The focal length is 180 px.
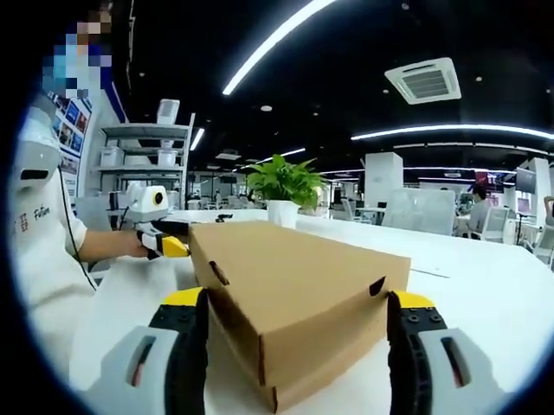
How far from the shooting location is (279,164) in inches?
30.71

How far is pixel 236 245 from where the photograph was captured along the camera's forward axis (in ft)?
0.57

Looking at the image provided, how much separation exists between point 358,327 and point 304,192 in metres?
0.72

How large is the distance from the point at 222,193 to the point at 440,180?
7207 millimetres

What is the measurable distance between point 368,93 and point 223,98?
2426 mm

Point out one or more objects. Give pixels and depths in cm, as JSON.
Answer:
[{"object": "potted plant", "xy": [284, 192], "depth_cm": 77.5}]

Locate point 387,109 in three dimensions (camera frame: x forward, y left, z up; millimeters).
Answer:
(2552, -1701, 1807)

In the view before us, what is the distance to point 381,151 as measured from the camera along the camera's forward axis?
4734 mm

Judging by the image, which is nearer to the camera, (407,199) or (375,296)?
(375,296)

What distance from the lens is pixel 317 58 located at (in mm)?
1661

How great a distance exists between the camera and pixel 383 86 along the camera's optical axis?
1.95 meters

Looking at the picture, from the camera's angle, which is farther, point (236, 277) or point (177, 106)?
point (177, 106)

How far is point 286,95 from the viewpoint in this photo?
2.61 metres

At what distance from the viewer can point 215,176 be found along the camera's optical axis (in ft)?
18.12

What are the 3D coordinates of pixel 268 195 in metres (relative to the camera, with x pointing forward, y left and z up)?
(0.800, 0.101, 0.066)

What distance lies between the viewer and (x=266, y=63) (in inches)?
70.91

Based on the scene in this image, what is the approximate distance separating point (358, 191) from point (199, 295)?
5.43 metres

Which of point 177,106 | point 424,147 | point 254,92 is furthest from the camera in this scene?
point 424,147
